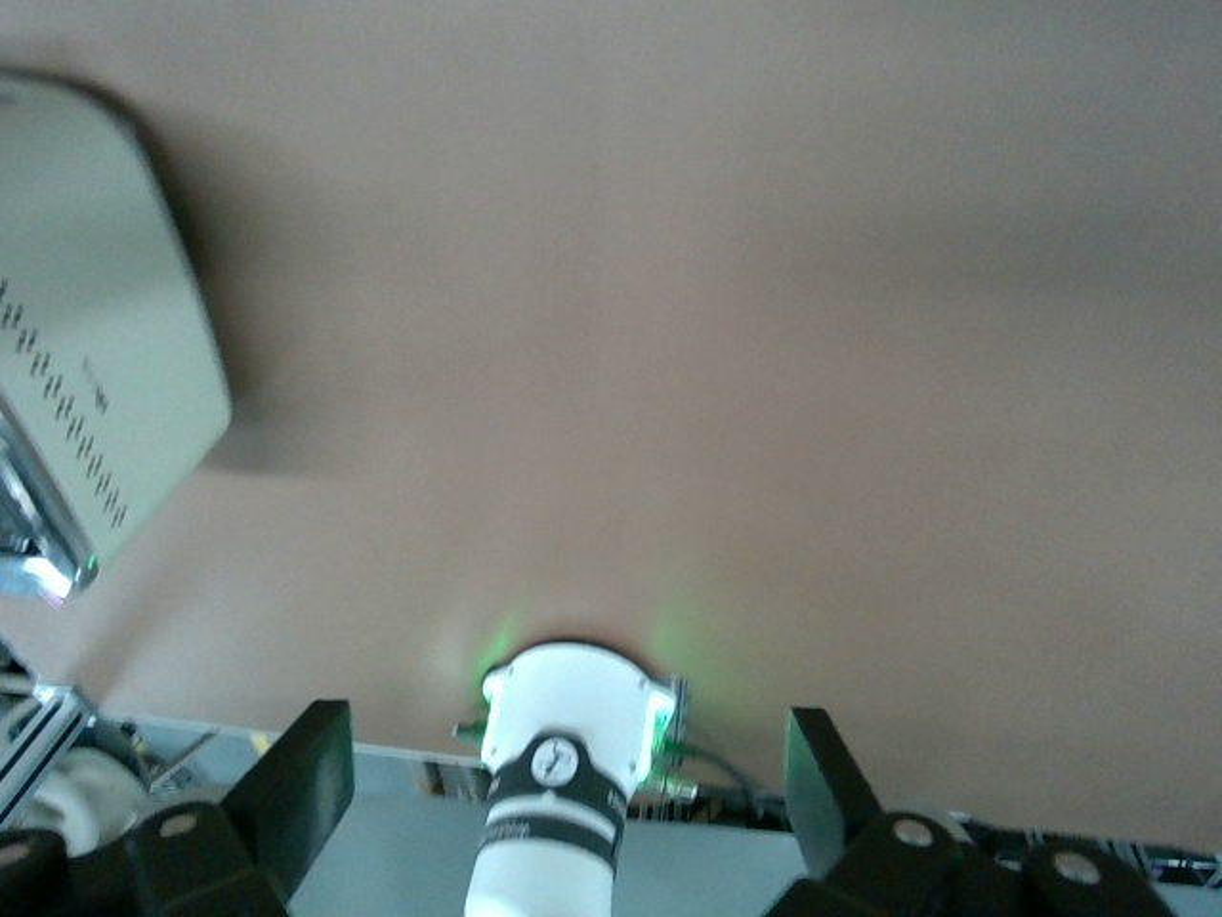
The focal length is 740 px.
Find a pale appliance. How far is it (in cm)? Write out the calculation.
Pixel: (84, 365)
Endpoints: (115, 115), (115, 553)
Apparent span = 553 - 115 = 438 px
Actual span ≈ 25.2 cm
Depth = focal length · actual span / apparent span = 740 · 25.2 / 438 = 42.6 cm
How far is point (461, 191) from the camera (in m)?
0.435
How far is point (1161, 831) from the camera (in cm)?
76.8
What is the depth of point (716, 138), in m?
0.398
